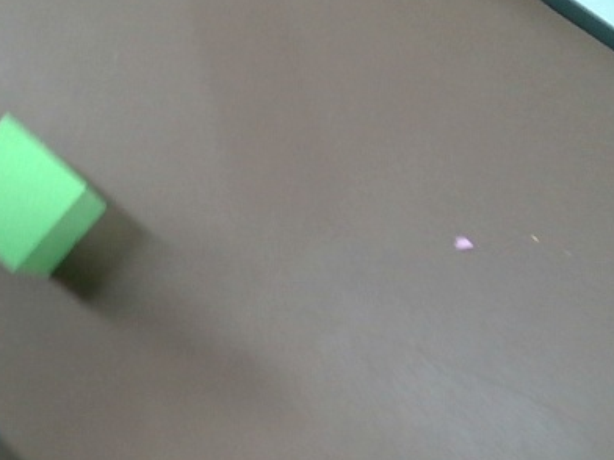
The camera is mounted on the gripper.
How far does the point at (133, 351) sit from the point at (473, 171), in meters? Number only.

0.245

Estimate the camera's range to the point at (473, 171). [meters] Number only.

0.402

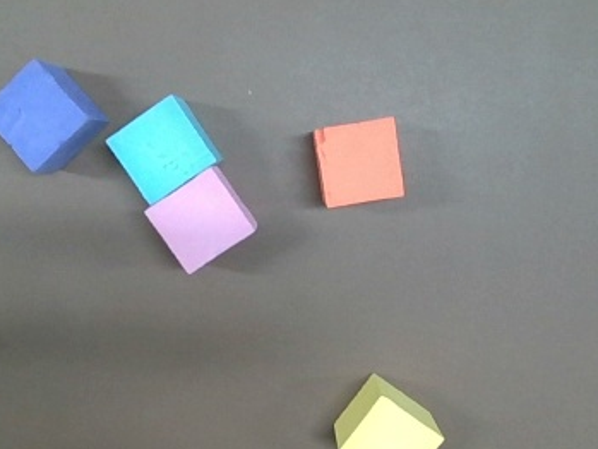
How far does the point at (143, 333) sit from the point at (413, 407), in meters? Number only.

0.241

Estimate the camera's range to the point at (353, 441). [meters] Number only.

0.519

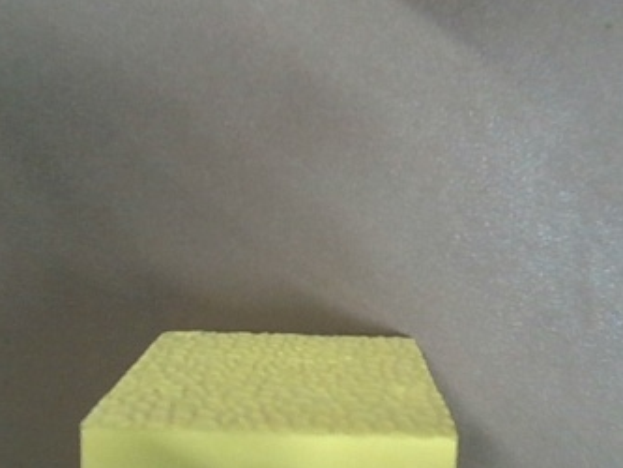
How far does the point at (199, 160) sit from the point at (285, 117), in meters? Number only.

0.022

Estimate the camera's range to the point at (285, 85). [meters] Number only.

0.163

